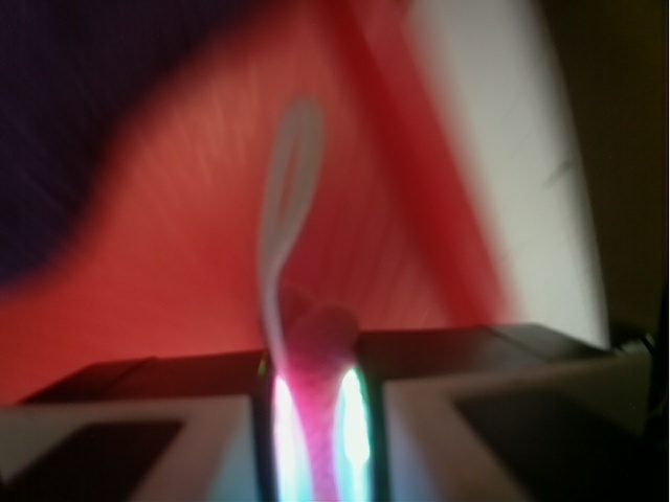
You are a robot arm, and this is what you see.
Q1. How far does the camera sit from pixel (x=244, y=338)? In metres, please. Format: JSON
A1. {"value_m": 0.099}

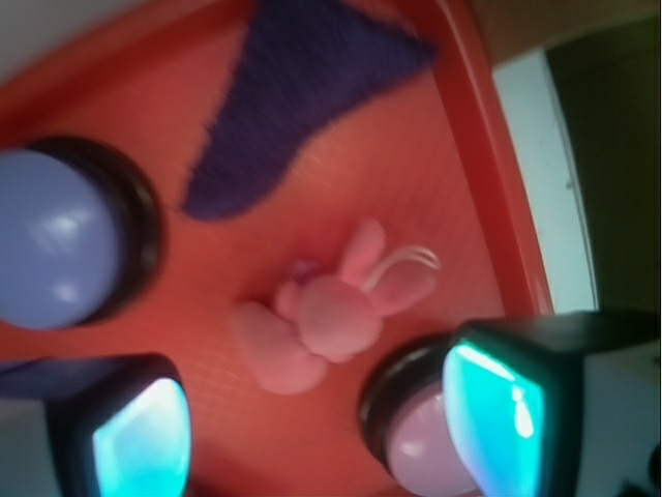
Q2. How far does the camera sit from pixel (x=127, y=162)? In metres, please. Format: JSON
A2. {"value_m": 0.140}

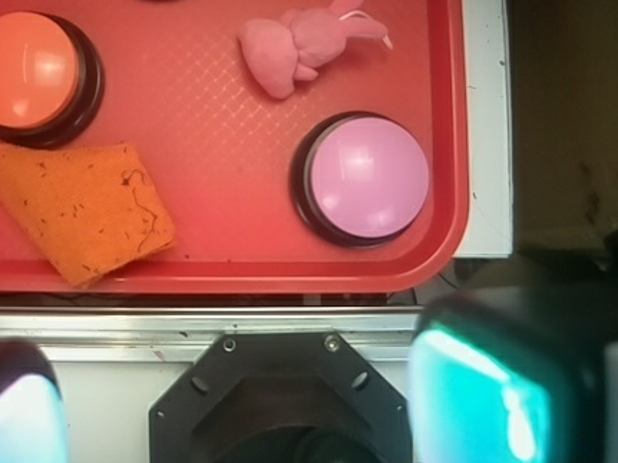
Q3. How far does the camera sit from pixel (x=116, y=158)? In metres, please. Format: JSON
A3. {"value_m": 0.256}

